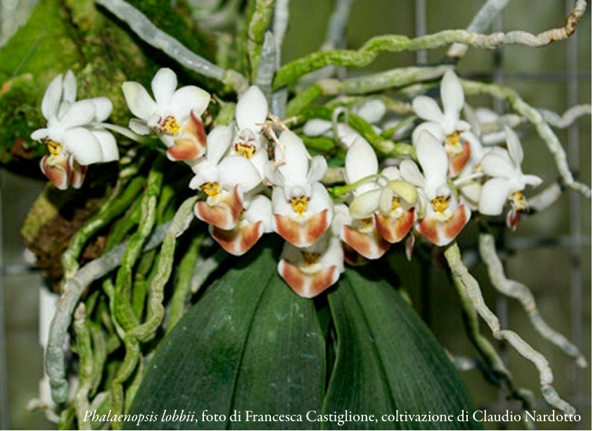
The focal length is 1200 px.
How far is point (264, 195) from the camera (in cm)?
21.4
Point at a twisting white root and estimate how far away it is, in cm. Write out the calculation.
Pixel: (504, 334)
Edge pixels: (444, 252), (571, 414)
Span in pixels = √((571 − 444)² + (414 − 252)²) = 206 px
Actual span ≈ 3.5 cm
Depth = focal length × actual span ÷ span in pixels = 1200 × 3.5 ÷ 206 = 20.4 cm
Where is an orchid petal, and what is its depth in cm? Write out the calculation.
Pixel: (307, 279)
Edge pixels: (278, 272), (336, 281)
Span in pixels = √((336 − 278)² + (281 − 272)²) = 59 px
Actual span ≈ 1.1 cm
Depth = focal length × actual span ÷ span in pixels = 1200 × 1.1 ÷ 59 = 22.4 cm
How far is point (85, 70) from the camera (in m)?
0.23
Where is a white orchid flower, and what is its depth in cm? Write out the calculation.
Pixel: (376, 203)
Edge pixels: (364, 139), (382, 255)
Span in pixels = √((382 − 364)² + (255 − 139)²) = 117 px
Actual span ≈ 2.0 cm
Depth = focal length × actual span ÷ span in pixels = 1200 × 2.0 ÷ 117 = 20.5 cm
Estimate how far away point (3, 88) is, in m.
0.23
